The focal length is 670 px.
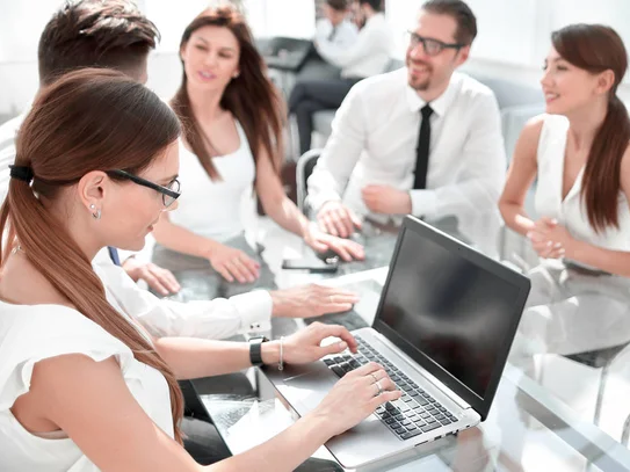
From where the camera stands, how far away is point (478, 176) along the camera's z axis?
236cm

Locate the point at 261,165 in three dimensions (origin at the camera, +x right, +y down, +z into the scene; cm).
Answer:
(-17, -23, 217)

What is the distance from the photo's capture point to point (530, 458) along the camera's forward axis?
3.33 ft

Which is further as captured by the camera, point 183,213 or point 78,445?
point 183,213

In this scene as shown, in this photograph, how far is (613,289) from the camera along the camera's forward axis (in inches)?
61.7

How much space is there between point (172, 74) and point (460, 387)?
13.1ft

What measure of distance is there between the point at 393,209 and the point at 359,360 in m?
0.87

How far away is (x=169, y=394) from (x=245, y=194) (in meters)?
1.46

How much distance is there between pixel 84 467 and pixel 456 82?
6.13 ft

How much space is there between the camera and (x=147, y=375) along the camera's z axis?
39.0 inches

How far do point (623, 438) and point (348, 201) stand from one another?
1.47 meters

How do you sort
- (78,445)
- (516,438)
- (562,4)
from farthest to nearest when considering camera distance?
(562,4) > (516,438) > (78,445)

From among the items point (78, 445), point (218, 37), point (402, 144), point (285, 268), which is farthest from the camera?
point (402, 144)

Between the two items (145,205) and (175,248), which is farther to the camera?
(175,248)

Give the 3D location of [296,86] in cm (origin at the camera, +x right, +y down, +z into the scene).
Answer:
(-13, -102, 456)

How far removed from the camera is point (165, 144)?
98 cm

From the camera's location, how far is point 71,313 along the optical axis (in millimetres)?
909

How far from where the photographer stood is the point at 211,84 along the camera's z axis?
204 centimetres

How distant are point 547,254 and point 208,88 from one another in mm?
1108

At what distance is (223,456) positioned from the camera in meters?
1.31

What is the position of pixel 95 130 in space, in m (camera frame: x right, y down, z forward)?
(-0.30, -0.14, 0.91)

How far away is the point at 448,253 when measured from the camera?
1.22 m

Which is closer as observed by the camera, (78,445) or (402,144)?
(78,445)
